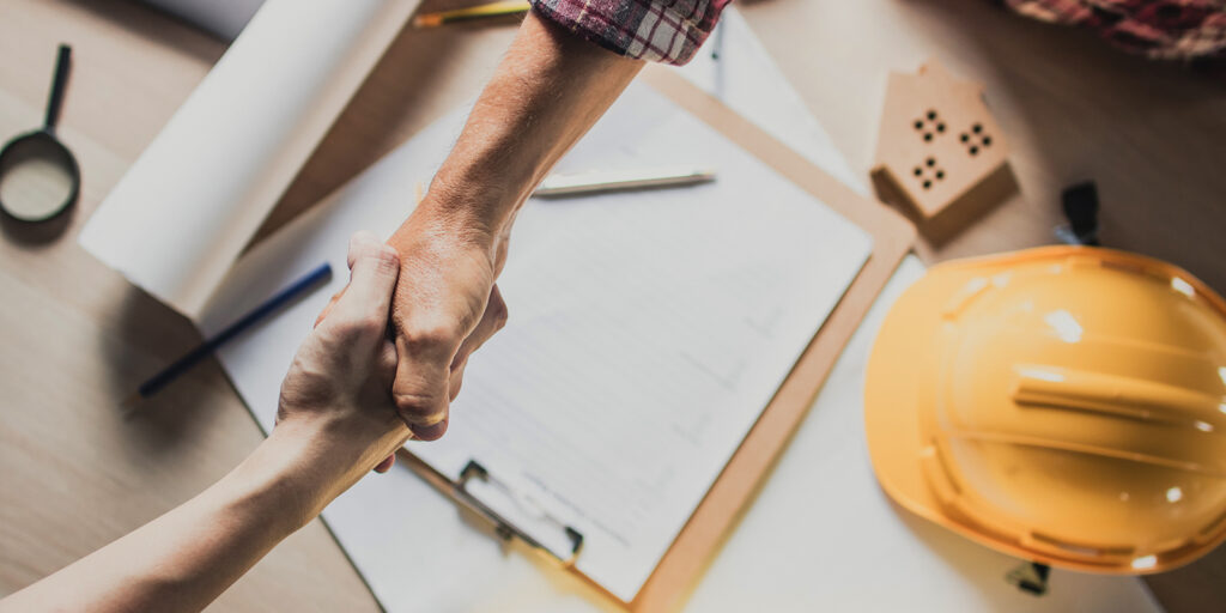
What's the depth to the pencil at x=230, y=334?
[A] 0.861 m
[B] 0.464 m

B

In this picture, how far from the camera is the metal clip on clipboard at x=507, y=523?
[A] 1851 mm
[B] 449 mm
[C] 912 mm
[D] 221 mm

B

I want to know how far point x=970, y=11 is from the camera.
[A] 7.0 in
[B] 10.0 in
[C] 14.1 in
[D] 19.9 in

D

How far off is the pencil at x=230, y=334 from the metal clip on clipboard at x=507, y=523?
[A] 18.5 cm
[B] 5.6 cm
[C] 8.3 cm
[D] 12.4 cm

A

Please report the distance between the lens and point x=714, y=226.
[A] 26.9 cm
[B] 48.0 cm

B

